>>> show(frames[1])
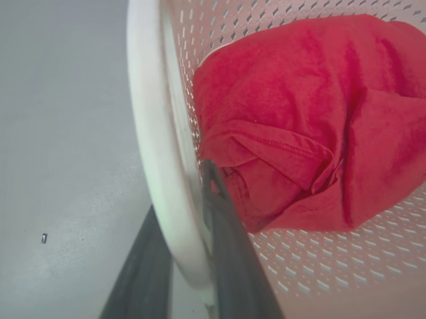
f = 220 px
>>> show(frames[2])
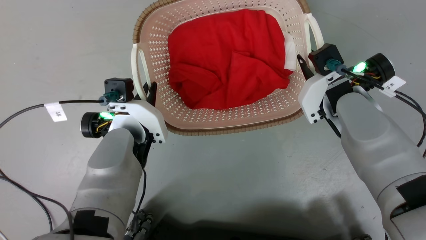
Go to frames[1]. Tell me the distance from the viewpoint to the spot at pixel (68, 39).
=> approx. 22.9 cm
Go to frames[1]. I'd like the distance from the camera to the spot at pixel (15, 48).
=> approx. 22.6 cm
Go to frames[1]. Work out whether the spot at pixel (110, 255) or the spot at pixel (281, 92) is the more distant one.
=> the spot at pixel (110, 255)
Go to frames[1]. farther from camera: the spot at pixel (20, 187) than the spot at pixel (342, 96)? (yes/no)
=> yes
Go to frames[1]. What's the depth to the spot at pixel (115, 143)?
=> approx. 23.7 cm
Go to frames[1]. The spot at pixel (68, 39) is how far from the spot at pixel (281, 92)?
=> approx. 24.0 cm
